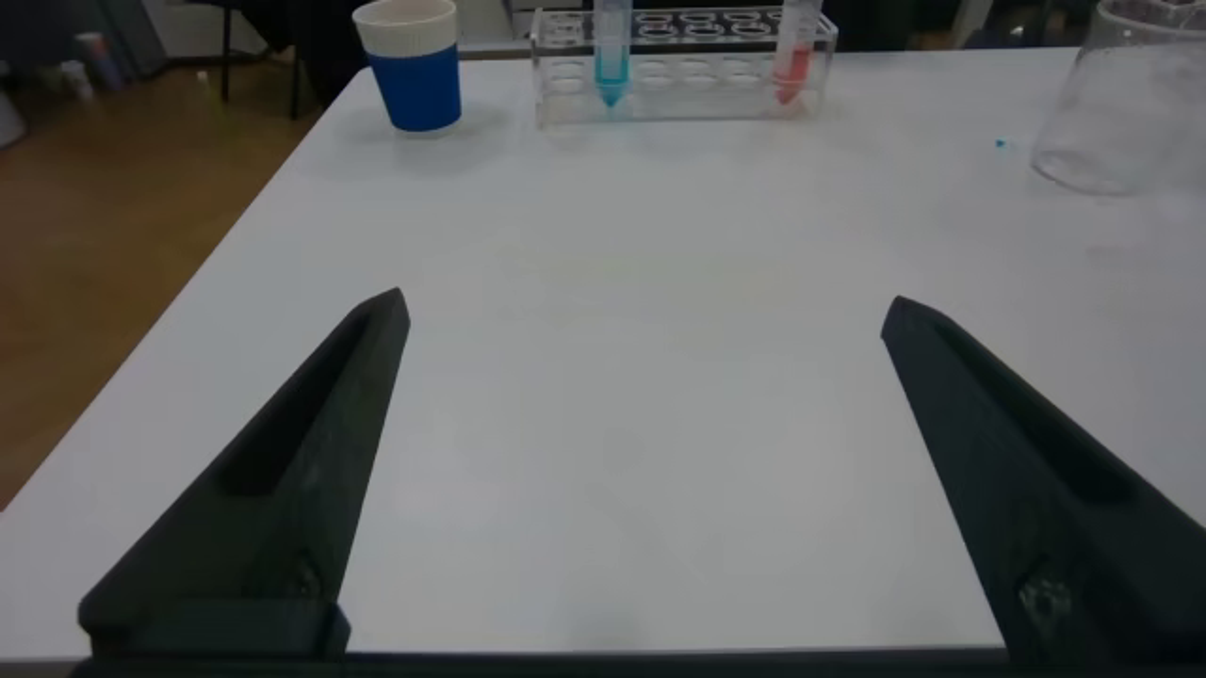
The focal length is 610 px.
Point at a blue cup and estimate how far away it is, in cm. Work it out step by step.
Pixel: (404, 27)
Edge pixels: (372, 68), (457, 64)
Apparent size = √((457 − 372)² + (68 − 64)²) = 85 px
Actual size ≈ 6.3 cm
Depth = focal length × actual size / apparent size = 610 × 6.3 / 85 = 45.2 cm
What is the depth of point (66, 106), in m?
2.415
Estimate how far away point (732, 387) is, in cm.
29.6
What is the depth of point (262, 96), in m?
2.438
